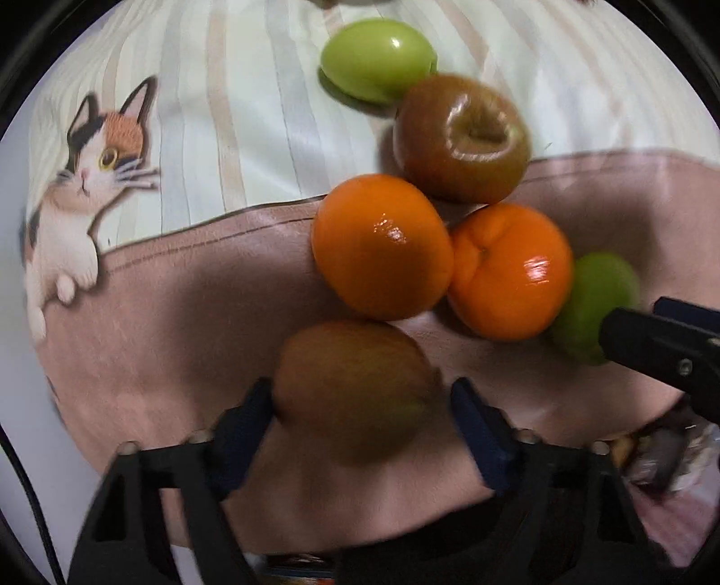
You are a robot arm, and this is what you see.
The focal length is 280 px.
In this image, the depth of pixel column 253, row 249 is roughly 125 millimetres.
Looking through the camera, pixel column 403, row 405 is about 95 millimetres away.
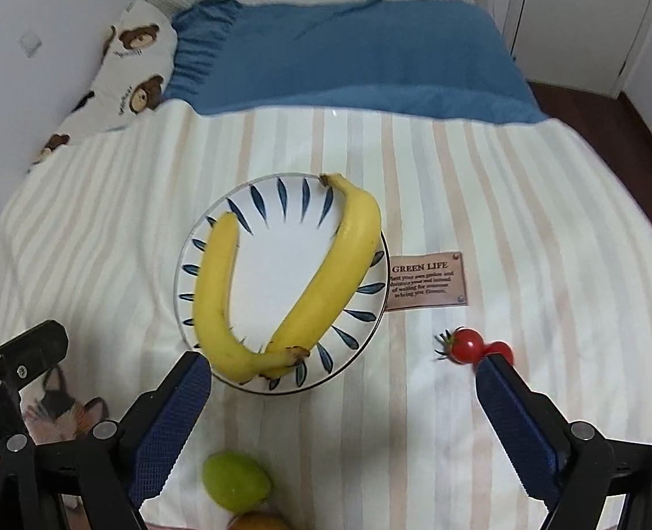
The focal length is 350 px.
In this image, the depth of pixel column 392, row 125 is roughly 377 millimetres.
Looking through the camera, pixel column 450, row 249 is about 291 millimetres away.
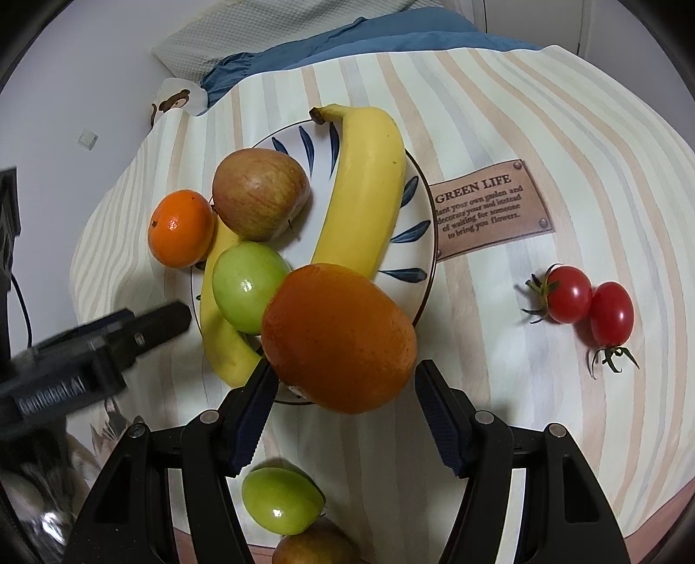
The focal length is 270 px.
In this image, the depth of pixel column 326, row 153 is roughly 174 millimetres.
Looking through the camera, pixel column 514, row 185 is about 115 millimetres away.
